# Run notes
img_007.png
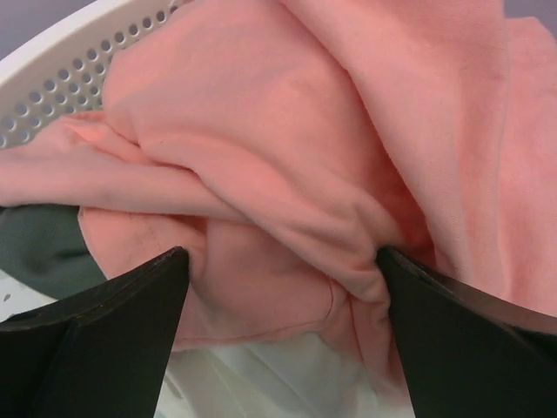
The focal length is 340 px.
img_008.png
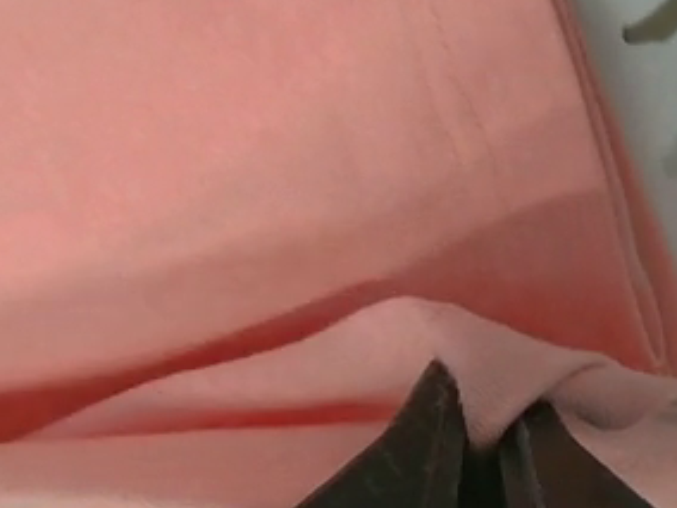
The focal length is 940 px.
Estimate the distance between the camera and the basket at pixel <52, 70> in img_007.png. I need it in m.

0.210

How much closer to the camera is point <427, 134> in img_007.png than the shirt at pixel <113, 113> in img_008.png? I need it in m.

0.074

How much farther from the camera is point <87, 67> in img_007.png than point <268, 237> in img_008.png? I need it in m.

0.033

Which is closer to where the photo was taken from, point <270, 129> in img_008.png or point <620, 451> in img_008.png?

point <620, 451> in img_008.png

